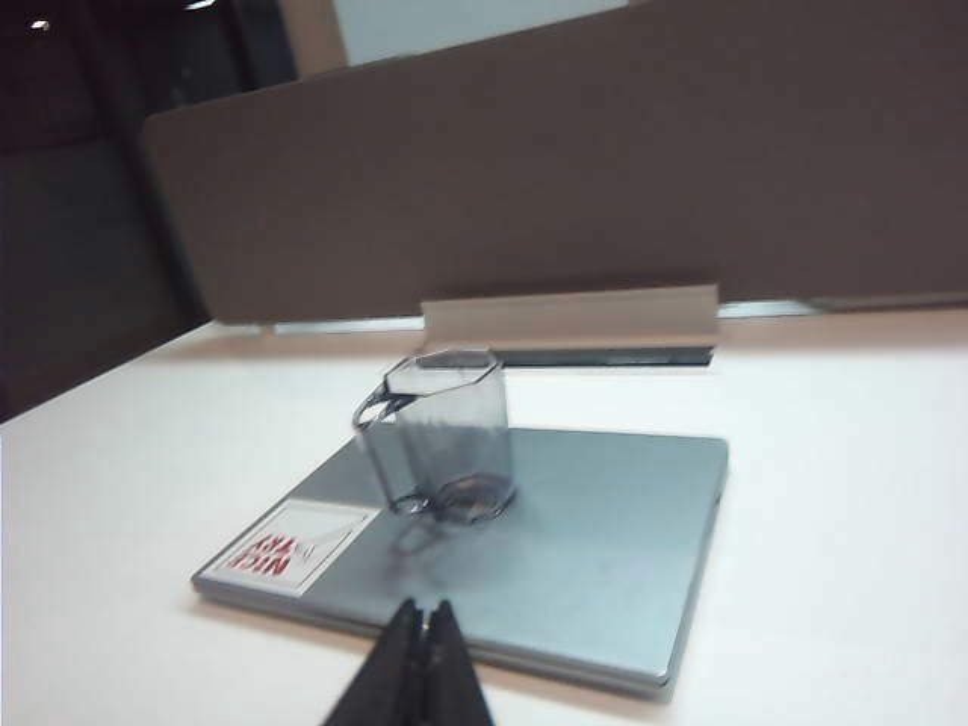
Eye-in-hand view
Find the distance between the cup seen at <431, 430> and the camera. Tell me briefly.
In this image, the depth of the cup seen at <431, 430> is roughly 17.2 inches.
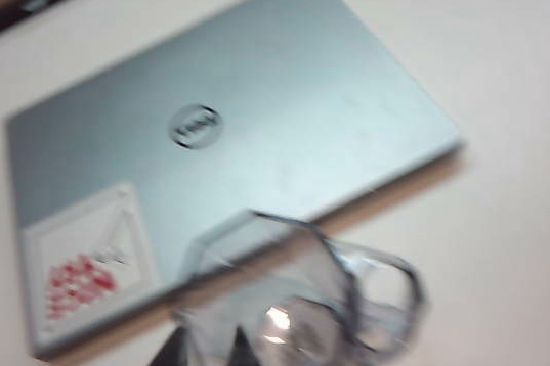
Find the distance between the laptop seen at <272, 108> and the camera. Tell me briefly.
In this image, the depth of the laptop seen at <272, 108> is roughly 14.1 inches.
